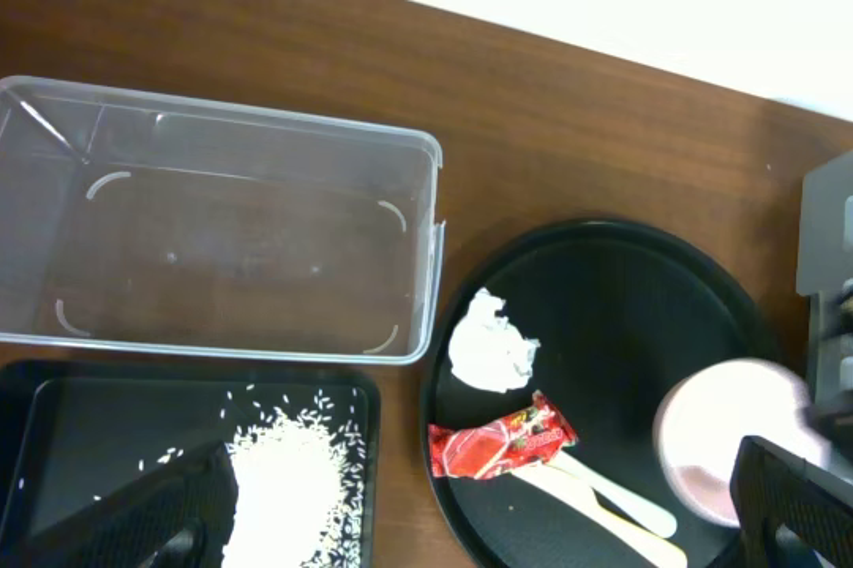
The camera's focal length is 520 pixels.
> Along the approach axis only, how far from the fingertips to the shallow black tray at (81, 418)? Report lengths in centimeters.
23.1 centimeters in the pointing direction.
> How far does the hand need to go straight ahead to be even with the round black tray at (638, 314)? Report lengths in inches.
Roughly 14.9 inches.
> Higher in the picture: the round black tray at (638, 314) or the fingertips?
The round black tray at (638, 314) is higher in the picture.
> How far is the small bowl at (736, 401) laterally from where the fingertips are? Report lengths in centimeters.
20.2 centimeters to the right.
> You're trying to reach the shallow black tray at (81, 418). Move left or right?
From what I can see, left.
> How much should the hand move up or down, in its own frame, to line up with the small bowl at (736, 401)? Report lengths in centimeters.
The up/down offset of the small bowl at (736, 401) from the tool axis, in the tool frame, is 20.0 centimeters down.
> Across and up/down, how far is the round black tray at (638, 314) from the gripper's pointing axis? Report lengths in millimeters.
The alignment correction needed for the round black tray at (638, 314) in the tool frame is 146 millimeters to the right and 181 millimeters down.
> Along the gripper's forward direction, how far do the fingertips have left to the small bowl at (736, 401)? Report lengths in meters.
0.266 meters forward.
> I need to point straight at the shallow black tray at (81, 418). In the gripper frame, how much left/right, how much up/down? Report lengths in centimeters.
Move 31.4 centimeters to the left and 19.1 centimeters down.
